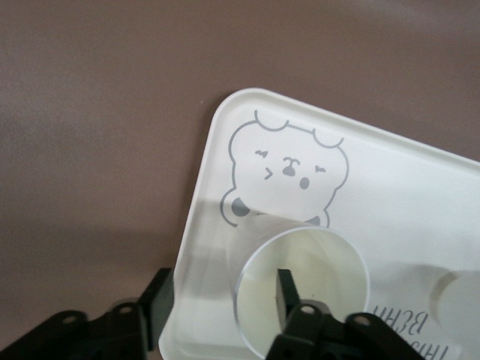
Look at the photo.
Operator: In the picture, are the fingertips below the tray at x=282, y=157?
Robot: yes
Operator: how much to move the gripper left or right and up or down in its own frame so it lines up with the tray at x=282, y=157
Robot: 4.1 cm to the right; 7.7 cm up
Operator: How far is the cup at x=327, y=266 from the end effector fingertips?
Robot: 7.6 cm
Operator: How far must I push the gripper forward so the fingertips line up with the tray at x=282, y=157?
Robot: 7.1 cm
